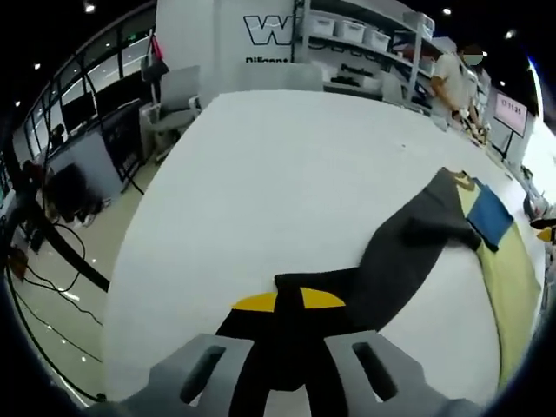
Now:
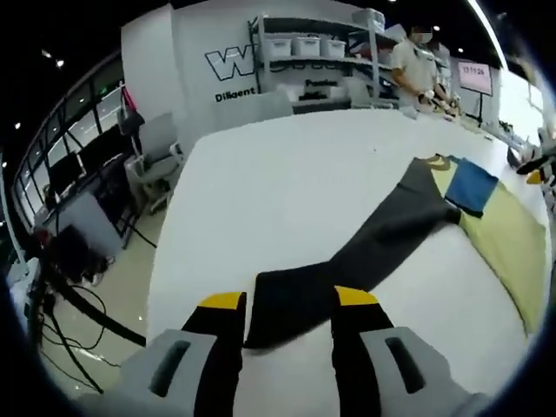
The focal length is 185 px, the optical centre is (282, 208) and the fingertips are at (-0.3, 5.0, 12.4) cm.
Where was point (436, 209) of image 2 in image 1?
[458, 228]
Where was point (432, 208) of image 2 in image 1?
[455, 224]
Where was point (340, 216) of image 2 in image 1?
[361, 205]
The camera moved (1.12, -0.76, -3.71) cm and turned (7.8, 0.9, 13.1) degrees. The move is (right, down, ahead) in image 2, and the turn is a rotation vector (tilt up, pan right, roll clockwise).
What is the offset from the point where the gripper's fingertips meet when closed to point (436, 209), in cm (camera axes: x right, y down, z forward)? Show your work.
Match in image 1: (458, 228)
Lens distortion: too large to triangulate
Depth ≈ 19.6 cm
Right of the camera ≈ 22.1 cm
Down from the camera ≈ 0.2 cm
Offset = (right, down, depth) - fingertips = (22.1, 0.2, 19.6) - (-0.3, 5.0, 12.4) = (22.4, -4.8, 7.2) cm
If I closed now, would that point be between the fingertips? no
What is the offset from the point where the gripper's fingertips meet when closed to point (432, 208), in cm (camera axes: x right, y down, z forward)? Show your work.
Match in image 1: (455, 224)
Lens distortion: too large to triangulate
Depth ≈ 20.2 cm
Right of the camera ≈ 21.7 cm
Down from the camera ≈ -0.1 cm
Offset = (right, down, depth) - fingertips = (21.7, -0.1, 20.2) - (-0.3, 5.0, 12.4) = (22.0, -5.1, 7.8) cm
If I closed now, would that point be between the fingertips? no
